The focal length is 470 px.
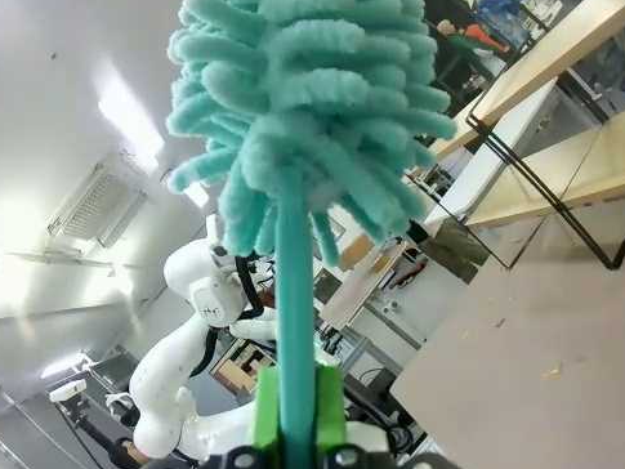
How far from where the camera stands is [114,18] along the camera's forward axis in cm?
199.6

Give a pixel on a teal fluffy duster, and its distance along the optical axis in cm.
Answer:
(306,76), 11.0 cm

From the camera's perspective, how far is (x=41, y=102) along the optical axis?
1.942 metres

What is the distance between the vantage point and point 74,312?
12.900 ft

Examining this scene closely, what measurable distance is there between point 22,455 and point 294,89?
13.756 ft

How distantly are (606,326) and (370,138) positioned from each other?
65.8cm

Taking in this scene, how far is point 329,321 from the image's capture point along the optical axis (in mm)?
2754

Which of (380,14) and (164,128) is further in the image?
(164,128)

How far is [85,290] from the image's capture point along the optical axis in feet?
12.756

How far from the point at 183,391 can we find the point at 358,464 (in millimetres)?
1089

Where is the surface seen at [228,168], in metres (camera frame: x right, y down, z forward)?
(-0.024, -0.019, 0.133)

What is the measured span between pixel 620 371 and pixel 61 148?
2660 millimetres

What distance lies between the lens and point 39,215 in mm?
2522

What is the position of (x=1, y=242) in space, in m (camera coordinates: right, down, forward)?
(-1.807, 0.022, 2.308)

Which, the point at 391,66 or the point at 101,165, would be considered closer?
the point at 391,66

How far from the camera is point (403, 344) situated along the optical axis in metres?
3.546

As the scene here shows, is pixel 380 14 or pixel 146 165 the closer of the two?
pixel 380 14

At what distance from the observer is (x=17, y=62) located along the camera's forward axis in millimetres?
1620
